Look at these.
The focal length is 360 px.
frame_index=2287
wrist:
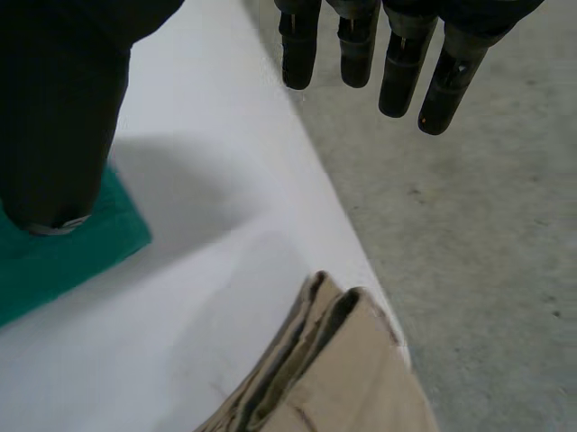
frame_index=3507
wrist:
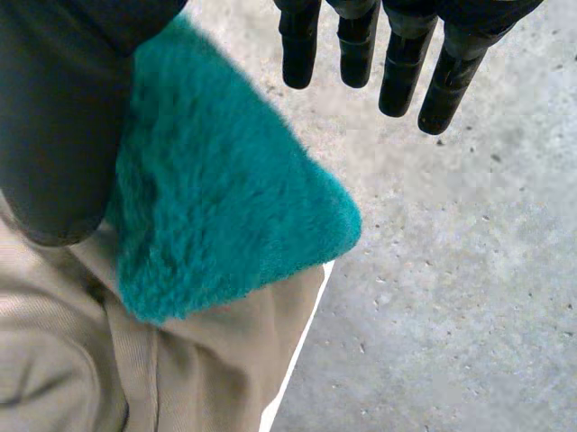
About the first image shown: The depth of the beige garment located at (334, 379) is 7.7 inches.
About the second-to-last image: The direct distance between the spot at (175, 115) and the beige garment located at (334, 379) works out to 8.5 inches.
